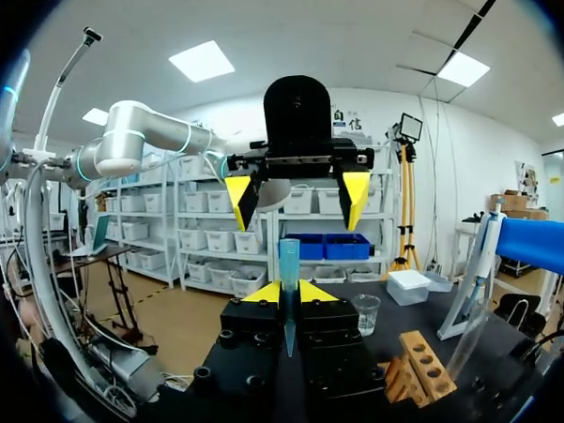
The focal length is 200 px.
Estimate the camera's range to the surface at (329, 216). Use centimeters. approx. 172.7 centimeters
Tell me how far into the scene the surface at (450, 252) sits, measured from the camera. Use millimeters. approx. 1979 millimeters
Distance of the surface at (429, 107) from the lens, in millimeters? approx. 1963 millimeters
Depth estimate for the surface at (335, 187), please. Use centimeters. approx. 214.6 centimeters
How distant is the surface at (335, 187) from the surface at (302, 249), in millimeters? approx. 836 millimeters
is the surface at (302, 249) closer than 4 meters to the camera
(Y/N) Y
